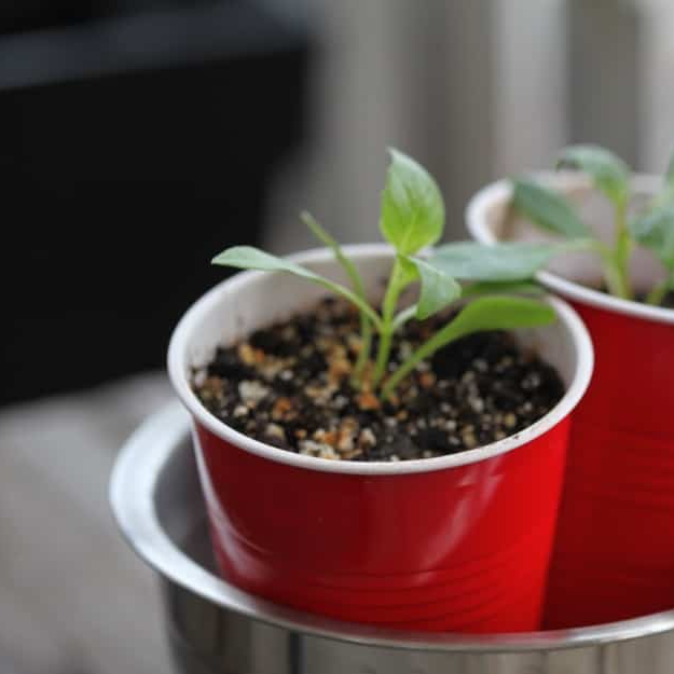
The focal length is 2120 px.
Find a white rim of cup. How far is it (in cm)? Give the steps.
Location: (356, 465)
Edges: (167, 366), (578, 399)
Apparent span = √((578 - 167)² + (399 - 366)²) = 412 px
True span ≈ 9.4 cm
Distance = focal length · true span / apparent span = 2120 · 9.4 / 412 = 48.4 cm
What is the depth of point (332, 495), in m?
0.463
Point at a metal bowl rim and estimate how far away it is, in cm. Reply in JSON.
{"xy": [237, 601], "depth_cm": 49.2}
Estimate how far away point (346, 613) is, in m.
0.487
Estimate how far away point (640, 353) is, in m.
0.517
